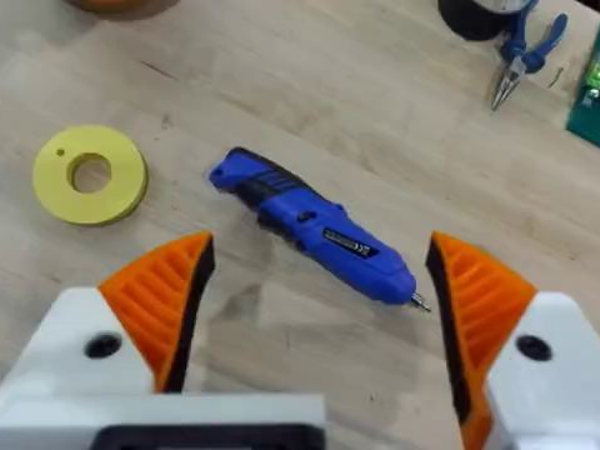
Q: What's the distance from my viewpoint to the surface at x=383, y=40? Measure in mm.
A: 482 millimetres
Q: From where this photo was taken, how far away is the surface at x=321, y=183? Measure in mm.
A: 440 millimetres
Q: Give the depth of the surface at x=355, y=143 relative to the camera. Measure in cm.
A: 45.4 centimetres
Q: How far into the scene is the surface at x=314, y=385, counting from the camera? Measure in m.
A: 0.403 metres
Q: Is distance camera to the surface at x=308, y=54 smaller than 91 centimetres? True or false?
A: true
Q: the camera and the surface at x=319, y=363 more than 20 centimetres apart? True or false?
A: true
